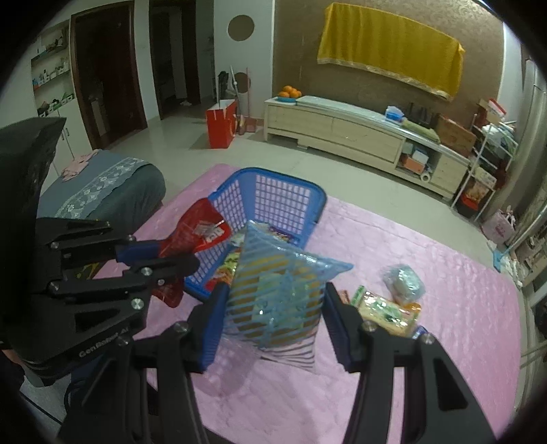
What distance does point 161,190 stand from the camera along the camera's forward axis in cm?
73.7

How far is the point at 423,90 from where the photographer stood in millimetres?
1052

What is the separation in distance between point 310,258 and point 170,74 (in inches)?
171.40

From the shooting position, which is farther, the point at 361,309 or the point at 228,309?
the point at 361,309

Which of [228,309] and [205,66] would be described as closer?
[228,309]

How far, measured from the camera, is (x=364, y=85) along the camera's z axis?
129.7cm

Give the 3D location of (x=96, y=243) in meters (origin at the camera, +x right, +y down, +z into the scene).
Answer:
(-0.117, 0.007, 0.100)

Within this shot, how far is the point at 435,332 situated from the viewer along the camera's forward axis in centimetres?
28.6

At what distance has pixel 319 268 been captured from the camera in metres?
0.10

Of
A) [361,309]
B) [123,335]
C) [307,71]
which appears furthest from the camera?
[307,71]

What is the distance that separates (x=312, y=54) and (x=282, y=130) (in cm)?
77.8

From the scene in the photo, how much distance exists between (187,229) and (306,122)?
159.6cm

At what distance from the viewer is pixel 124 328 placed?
7.1 centimetres

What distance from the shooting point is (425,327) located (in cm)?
29.6

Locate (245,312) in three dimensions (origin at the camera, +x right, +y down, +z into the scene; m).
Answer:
(-0.014, 0.040, 0.098)

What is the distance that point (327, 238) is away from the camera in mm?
443

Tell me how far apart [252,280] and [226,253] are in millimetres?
307

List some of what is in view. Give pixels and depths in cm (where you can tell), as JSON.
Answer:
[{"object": "basket", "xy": [273, 174], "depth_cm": 37.8}, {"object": "puffy blue striped bag", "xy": [277, 279], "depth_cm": 10.2}, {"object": "green-yellow packet", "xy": [386, 311], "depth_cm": 30.5}, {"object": "small blue pack", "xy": [420, 329], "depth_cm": 27.8}, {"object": "clear round bag", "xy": [403, 283]}, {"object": "pink cloth", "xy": [444, 273], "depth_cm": 37.6}]
